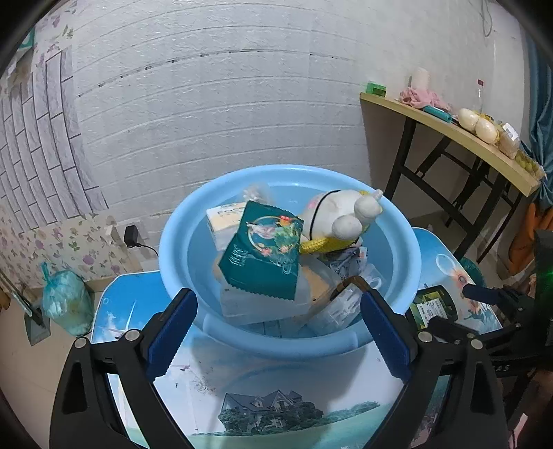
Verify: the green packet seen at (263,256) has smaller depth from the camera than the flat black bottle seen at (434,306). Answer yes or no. yes
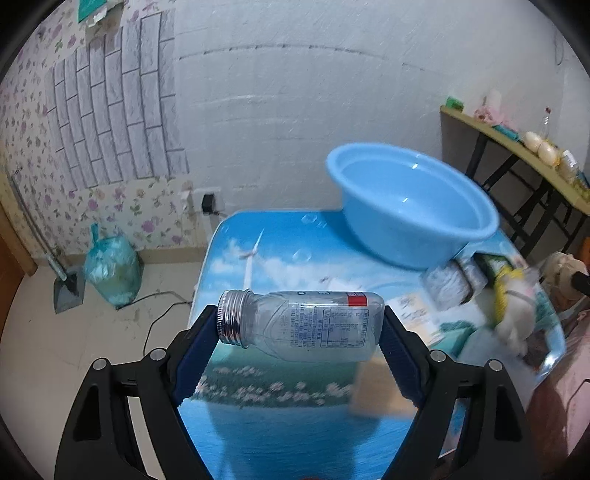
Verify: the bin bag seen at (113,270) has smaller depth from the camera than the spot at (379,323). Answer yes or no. no
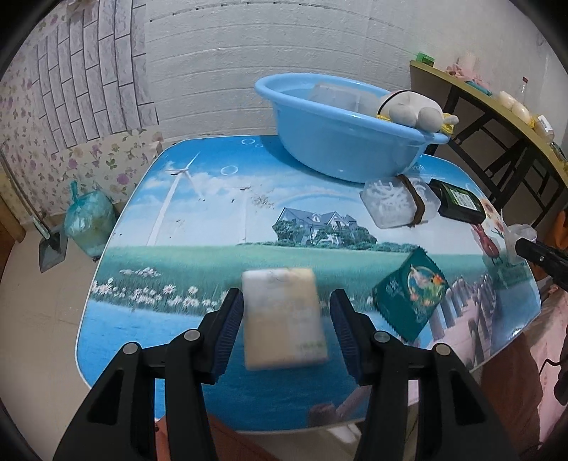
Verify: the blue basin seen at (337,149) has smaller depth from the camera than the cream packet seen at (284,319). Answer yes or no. no
